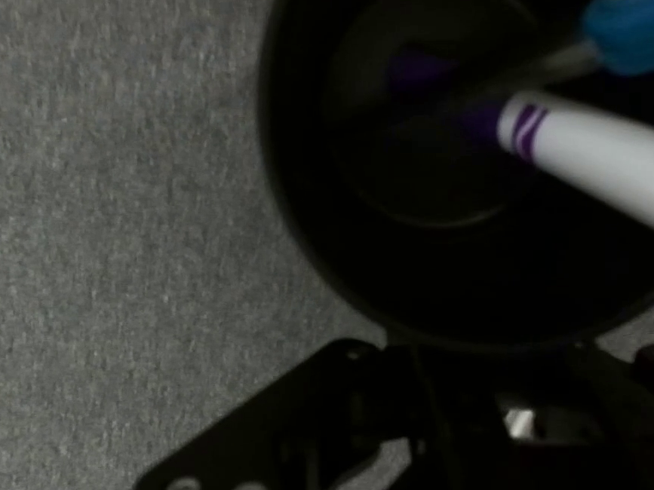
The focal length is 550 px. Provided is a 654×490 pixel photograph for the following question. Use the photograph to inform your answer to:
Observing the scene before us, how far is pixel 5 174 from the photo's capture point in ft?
0.667

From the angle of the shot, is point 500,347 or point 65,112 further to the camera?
point 65,112

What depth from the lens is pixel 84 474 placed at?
23.7cm

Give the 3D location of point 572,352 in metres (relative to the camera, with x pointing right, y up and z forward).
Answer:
(0.055, -0.024, 0.118)

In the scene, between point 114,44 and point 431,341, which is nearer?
point 431,341

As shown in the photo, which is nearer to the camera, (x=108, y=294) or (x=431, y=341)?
(x=431, y=341)

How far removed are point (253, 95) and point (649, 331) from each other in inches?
6.80

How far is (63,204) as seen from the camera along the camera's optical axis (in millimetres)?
206

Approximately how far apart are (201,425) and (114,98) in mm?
129

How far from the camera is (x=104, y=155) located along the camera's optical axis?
7.88 inches

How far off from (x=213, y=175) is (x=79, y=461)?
0.134m

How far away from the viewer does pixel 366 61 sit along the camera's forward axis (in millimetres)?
169

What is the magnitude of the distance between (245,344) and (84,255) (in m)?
0.067

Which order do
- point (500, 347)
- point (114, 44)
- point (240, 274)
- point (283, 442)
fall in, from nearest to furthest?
point (283, 442)
point (500, 347)
point (114, 44)
point (240, 274)

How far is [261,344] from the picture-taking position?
0.218 meters

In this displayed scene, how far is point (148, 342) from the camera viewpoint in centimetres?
21.9

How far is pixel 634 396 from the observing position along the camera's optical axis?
95 mm

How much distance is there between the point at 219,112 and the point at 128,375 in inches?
4.30

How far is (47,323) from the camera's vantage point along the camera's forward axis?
219 mm

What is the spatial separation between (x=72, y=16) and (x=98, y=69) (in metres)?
0.017

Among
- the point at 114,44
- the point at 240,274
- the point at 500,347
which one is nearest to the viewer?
the point at 500,347

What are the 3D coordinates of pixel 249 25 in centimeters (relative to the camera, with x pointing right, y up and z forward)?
(-2.5, 7.2, 18.6)

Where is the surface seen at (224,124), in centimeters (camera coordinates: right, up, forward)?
(-3.5, 4.1, 19.5)
